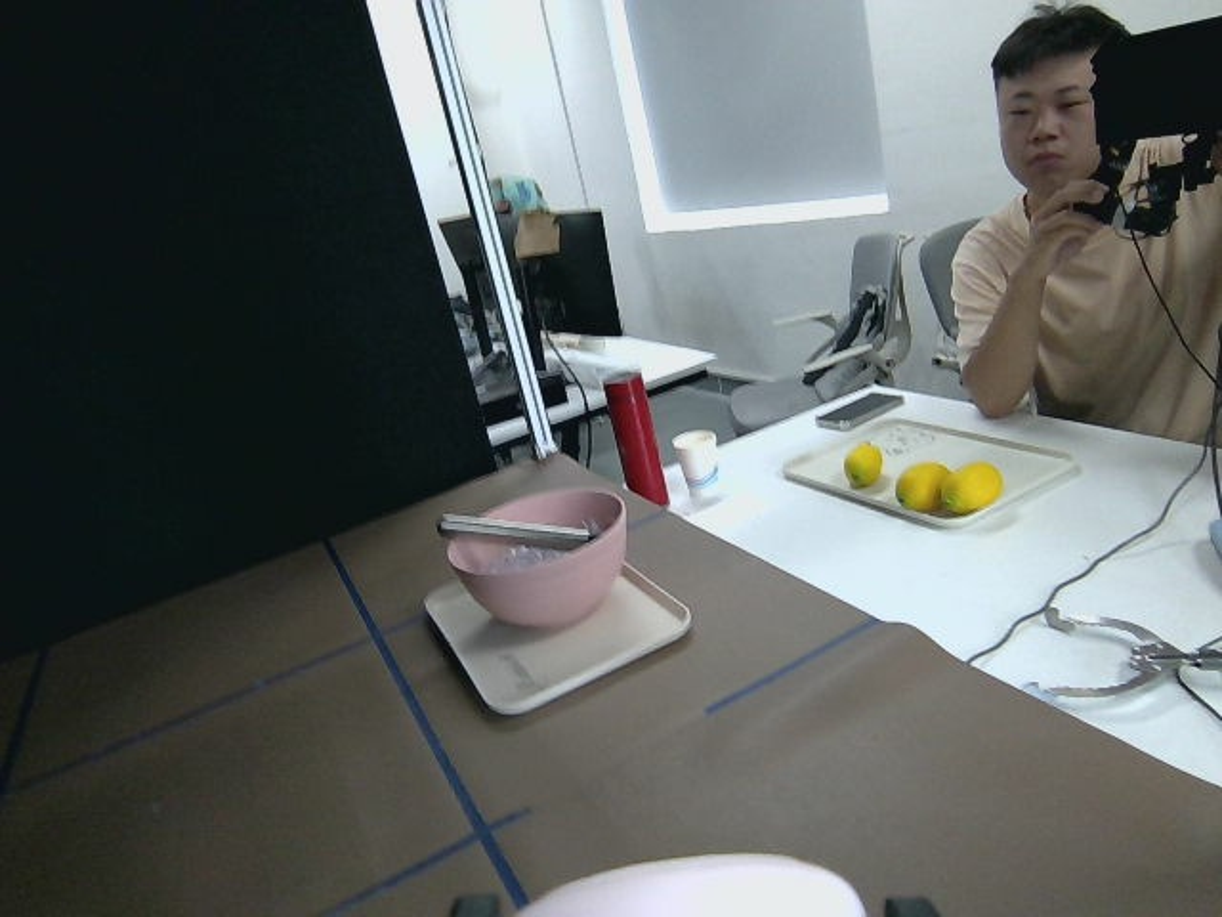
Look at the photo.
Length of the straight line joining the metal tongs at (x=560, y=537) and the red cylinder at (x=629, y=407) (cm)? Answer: 46.2 centimeters.
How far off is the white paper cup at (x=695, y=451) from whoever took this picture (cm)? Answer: 142.8 centimeters.
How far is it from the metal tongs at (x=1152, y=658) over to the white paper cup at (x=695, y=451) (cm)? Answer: 73.8 centimeters.
